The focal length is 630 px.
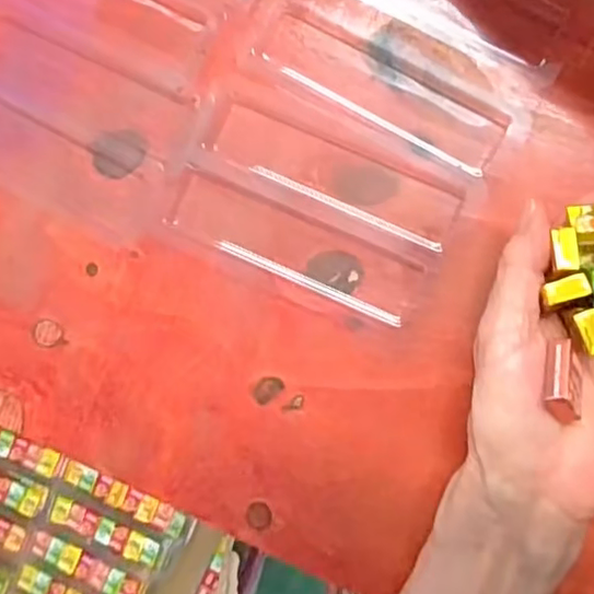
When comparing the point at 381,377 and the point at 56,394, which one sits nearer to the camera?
the point at 381,377

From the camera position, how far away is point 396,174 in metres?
0.285

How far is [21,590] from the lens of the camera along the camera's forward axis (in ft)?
2.331

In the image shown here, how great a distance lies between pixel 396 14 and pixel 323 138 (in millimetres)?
69

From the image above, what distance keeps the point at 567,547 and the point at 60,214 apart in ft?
0.885

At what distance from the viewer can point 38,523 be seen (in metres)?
0.708

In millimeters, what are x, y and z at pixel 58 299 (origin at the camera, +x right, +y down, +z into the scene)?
(-116, -1, 326)

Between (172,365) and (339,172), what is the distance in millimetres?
122

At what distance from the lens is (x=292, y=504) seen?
0.304m

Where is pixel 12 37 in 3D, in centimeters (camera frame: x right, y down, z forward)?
(-14.7, -13.6, 32.5)

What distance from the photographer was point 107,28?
12.27 inches

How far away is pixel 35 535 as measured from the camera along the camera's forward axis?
2.325 ft

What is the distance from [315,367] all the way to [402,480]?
2.49 inches

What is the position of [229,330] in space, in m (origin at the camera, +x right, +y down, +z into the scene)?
(-0.031, 0.014, 0.307)

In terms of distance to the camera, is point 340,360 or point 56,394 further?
point 56,394

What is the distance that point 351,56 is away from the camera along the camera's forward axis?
0.289 m

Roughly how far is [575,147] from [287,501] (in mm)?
208

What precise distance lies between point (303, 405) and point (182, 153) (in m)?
0.133

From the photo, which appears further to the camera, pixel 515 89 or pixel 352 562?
pixel 352 562

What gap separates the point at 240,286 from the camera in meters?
0.303

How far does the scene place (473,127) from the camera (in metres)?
0.274
